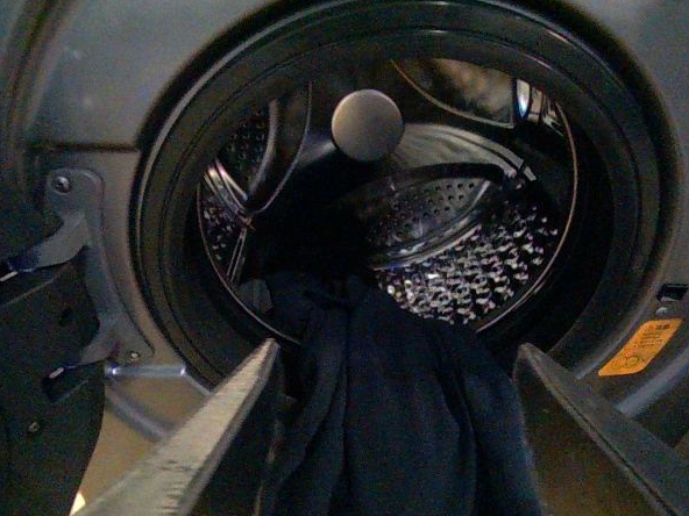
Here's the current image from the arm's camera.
Estimate the true distance between the spot at pixel x=511, y=178 and the clothes at x=396, y=428. Answer in centimetres. Tell me briefly.
The distance is about 52.4 centimeters.
Looking at this photo, is the spot at pixel x=410, y=508 or the spot at pixel x=7, y=294 farther from where the picture was taken? Tell me briefly.
The spot at pixel x=410, y=508 lies farther out.
Is the clothes at x=396, y=428 less than 20 centimeters away from where the picture was taken? Write 1 for yes and 0 for no.
0
Does the spot at pixel x=511, y=178 appear deeper in the image than the spot at pixel x=661, y=99? Write 1 for yes and 0 for no.
1
